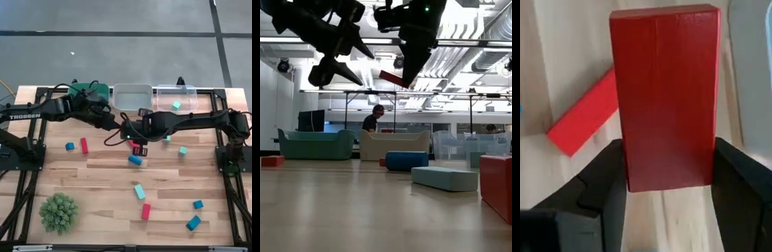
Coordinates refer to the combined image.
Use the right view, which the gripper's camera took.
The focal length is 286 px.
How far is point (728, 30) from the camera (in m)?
0.311
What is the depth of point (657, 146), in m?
0.090
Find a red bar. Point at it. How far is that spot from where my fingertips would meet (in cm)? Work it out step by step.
Where the fingertips would meet: at (666, 151), depth ≈ 10.9 cm
Red bar: at (665, 95), depth ≈ 8.4 cm
Ahead = object depth - fingertip depth = 8.4 - 10.9 = -2.5 cm
Right of the fingertips ≈ -0.3 cm
Down from the fingertips ≈ -2.1 cm
Straight-line distance = √(ahead² + right² + down²) = √((-2.5)² + (-0.3)² + (-2.1)²) = 3.3 cm
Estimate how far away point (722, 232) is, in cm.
8.3
